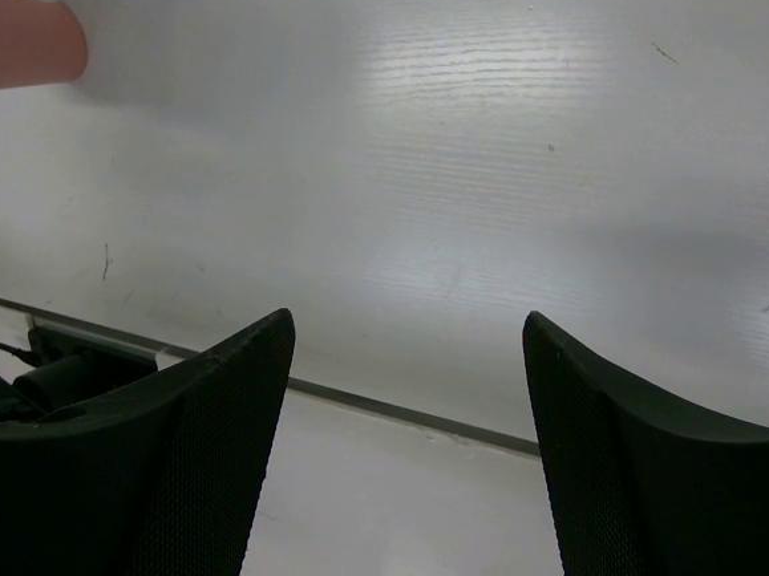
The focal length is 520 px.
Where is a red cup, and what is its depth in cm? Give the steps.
Location: (39, 48)
Opposite edges: (39, 0), (39, 84)
Span in the image = 84 - 0 = 84 px
Physical span ≈ 6.2 cm
Depth = focal length × physical span / span in the image = 520 × 6.2 / 84 = 38.4 cm
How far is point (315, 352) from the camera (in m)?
0.409
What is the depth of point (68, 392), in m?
0.486
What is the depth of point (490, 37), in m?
0.288
